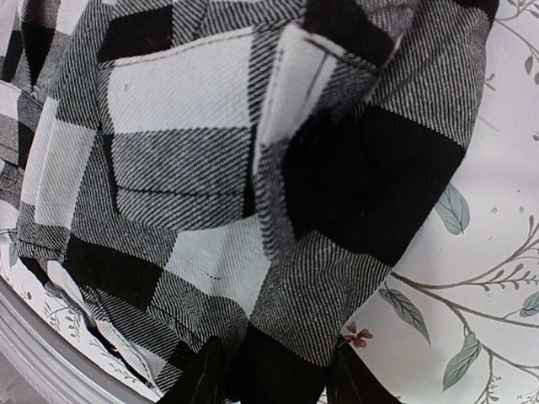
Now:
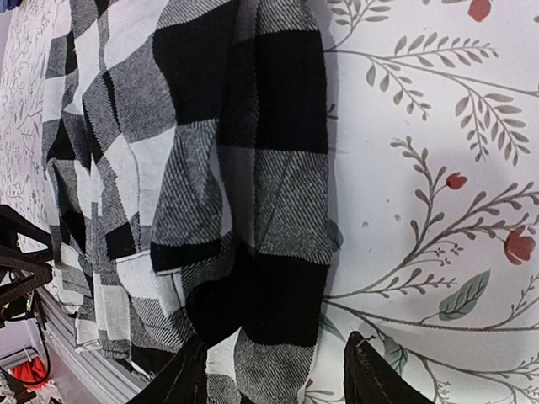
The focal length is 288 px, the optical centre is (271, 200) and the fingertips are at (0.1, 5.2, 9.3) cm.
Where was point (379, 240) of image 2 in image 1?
[500, 230]
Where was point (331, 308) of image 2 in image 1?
[428, 299]
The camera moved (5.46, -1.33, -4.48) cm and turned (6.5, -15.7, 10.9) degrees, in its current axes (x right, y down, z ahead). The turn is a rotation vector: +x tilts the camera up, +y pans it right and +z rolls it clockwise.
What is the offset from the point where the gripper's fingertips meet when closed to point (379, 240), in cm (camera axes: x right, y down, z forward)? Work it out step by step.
Same point in image 1: (500, 230)
Lens distortion: too large to triangulate
Depth by eye ≈ 9.3 cm
Right of the camera ≈ 3.7 cm
Down from the camera ≈ 1.4 cm
Offset = (right, down, depth) - fingertips = (3.7, 1.4, 9.3) - (0.1, 5.2, 9.3) = (3.6, -3.8, 0.0) cm
Would the fingertips close on that exact spot? no
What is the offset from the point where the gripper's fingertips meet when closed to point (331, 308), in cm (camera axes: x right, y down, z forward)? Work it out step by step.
Same point in image 1: (428, 299)
Lens distortion: too large to triangulate
Depth by eye ≈ 10.5 cm
Right of the camera ≈ 2.3 cm
Down from the camera ≈ 4.2 cm
Offset = (right, down, depth) - fingertips = (2.3, 4.2, 10.5) - (0.1, 5.2, 9.3) = (2.2, -1.0, 1.2) cm
Would the fingertips close on that exact spot? maybe
